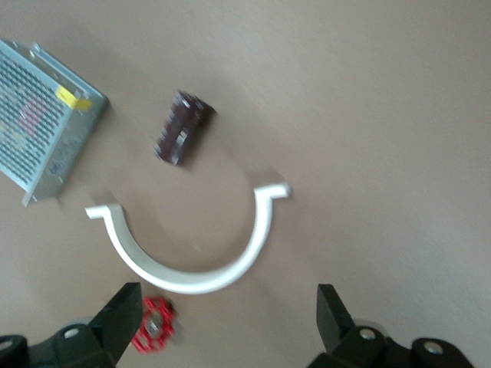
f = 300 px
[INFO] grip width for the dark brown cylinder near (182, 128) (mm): 27
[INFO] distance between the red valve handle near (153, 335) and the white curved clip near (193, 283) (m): 0.063
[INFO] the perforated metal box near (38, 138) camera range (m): 0.276
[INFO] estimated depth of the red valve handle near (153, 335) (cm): 28.7
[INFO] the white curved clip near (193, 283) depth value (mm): 292
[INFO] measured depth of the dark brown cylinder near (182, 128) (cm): 25.8
